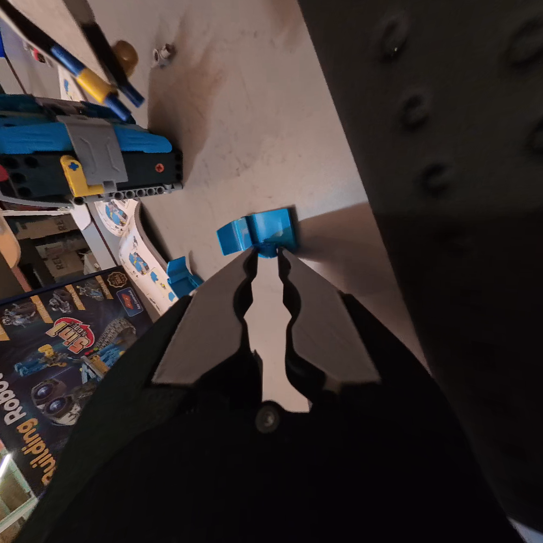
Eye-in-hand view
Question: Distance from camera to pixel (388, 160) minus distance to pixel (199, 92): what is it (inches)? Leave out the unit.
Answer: -2.7

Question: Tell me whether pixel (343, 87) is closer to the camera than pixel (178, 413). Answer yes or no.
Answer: no

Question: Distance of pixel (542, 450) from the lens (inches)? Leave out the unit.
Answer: 3.2

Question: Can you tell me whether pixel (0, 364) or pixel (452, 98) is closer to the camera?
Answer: pixel (452, 98)

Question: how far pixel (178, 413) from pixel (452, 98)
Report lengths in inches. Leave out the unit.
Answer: 4.4

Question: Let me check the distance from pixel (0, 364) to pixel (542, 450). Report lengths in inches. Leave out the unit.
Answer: 20.4

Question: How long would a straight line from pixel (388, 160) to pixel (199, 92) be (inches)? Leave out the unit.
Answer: 5.4

